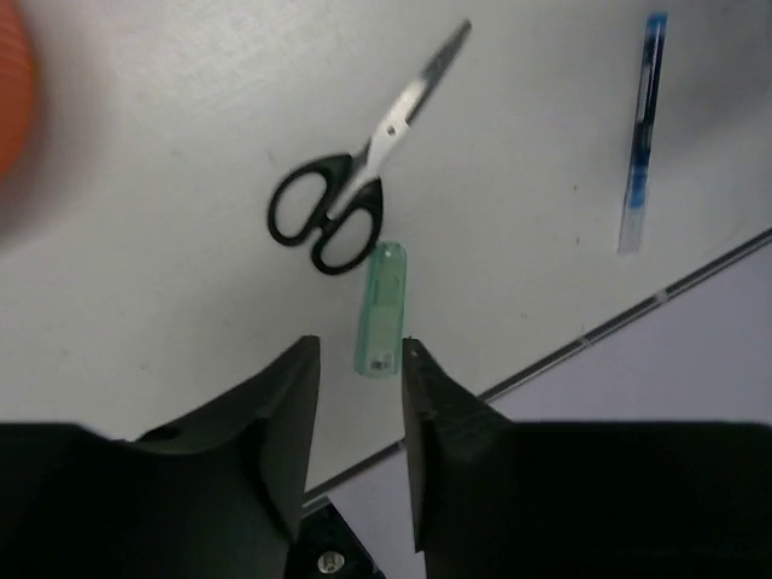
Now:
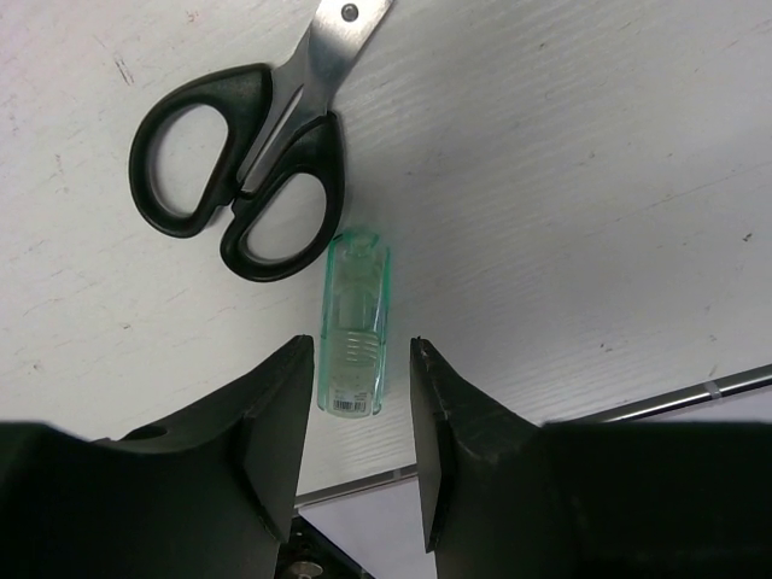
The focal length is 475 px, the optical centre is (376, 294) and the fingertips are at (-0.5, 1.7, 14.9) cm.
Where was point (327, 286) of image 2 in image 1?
[367, 281]
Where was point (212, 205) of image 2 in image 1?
[309, 229]
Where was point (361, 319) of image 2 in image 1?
[387, 300]
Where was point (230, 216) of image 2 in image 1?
[319, 235]
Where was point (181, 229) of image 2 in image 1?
[290, 242]
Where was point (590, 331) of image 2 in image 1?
[513, 304]
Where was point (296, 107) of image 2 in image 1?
[362, 175]
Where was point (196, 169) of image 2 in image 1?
[303, 209]
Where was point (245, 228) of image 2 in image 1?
[324, 244]
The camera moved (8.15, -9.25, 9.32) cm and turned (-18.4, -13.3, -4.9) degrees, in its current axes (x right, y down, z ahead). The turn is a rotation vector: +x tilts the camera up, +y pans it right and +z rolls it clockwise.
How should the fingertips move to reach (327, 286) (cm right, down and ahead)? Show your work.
Same point in image 1: (367, 281)
Lens distortion: small
With the camera's turn undone = (367, 281) rotated by (18.4, 13.3, 4.9) degrees = (491, 123)
Disparity in x = 491 - 327 = 164 px
Pixels from centre = 491 - 376 = 115 px
Depth = (focal length × move right - pixels from centre × move ahead) / disparity = (475 × 8.15 - 115 × 9.32) / 164 = (3871.25 - 1071.8) / 164 = 2799.45 / 164 = 17.1 cm
Right of the camera = (x - centre x) × depth / focal length = (327 - 376) × 17.1 / 475 = -1.8 cm
Down from the camera = (y - centre y) × depth / focal length = (286 - 294) × 17.1 / 475 = -0.3 cm
Offset = (right, down, depth) - fingertips = (-1.8, -0.3, 17.1) - (-0.5, 1.7, 14.9) = (-1.3, -2.0, 2.2) cm
Would closing now pinch that exact spot? no
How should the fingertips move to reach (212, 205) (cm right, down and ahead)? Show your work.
Same point in image 1: (309, 229)
Lens distortion: small
With the camera's turn undone = (309, 229) rotated by (18.4, 13.3, 4.9) degrees = (433, 59)
Disparity in x = 433 - 212 = 221 px
Pixels from centre = 433 - 376 = 57 px
Depth = (focal length × move right - pixels from centre × move ahead) / disparity = (475 × 8.15 - 57 × 9.32) / 221 = (3871.25 - 531.24) / 221 = 3340.01 / 221 = 15.1 cm
Right of the camera = (x - centre x) × depth / focal length = (212 - 376) × 15.1 / 475 = -5.2 cm
Down from the camera = (y - centre y) × depth / focal length = (205 - 294) × 15.1 / 475 = -2.8 cm
Offset = (right, down, depth) - fingertips = (-5.2, -2.8, 15.1) - (-0.5, 1.7, 14.9) = (-4.7, -4.5, 0.2) cm
Would closing now pinch that exact spot? no
